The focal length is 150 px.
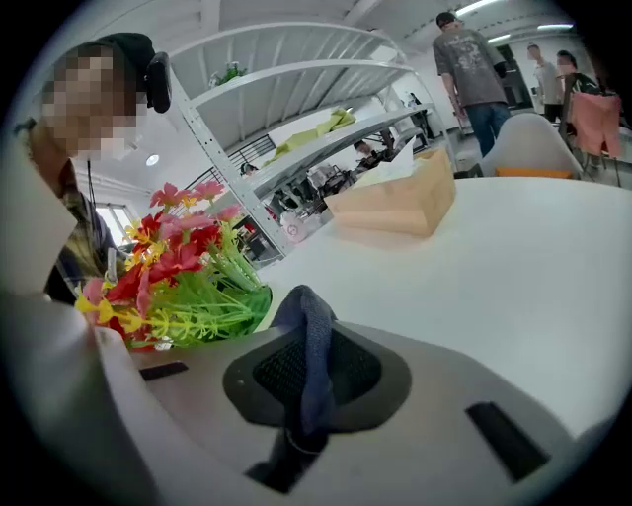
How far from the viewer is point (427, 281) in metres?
0.13

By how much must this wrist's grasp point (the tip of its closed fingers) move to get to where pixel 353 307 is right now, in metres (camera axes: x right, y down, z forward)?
(0.044, 0.016, 0.055)

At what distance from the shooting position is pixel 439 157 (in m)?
0.15

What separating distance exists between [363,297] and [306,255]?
0.701 feet

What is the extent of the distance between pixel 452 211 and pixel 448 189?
34mm

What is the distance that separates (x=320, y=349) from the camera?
8.5 centimetres

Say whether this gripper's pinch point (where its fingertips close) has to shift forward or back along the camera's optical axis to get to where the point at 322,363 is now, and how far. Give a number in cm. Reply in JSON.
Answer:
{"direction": "back", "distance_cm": 2.3}

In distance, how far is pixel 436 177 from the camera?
0.15 metres

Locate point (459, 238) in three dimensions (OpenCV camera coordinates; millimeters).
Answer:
(161, -11, 136)

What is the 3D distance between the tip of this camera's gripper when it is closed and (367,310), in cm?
7.1

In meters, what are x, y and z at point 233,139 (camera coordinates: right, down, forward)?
(-0.599, -0.741, 0.804)

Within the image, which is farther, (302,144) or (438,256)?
(302,144)

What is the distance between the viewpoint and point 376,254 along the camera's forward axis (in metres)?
0.21

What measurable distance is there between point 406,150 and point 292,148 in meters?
0.68

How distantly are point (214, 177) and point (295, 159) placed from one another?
21.701 feet

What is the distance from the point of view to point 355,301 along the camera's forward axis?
16.6 centimetres

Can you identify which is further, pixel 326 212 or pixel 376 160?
pixel 376 160

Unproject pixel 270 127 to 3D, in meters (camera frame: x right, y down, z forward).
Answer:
(-0.393, -0.927, 0.937)

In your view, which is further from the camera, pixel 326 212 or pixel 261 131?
pixel 261 131

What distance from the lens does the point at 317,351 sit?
0.08 metres

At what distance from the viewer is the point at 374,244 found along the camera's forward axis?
230mm

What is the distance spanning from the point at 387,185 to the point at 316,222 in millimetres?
698

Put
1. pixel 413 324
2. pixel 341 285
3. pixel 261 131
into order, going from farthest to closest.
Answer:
pixel 261 131 → pixel 341 285 → pixel 413 324

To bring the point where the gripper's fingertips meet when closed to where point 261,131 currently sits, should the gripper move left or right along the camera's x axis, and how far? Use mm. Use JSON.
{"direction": "left", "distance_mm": 446}

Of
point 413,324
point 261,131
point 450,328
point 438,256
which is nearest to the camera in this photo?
point 450,328

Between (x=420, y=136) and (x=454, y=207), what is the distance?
1586 millimetres

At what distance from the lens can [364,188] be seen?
20.7cm
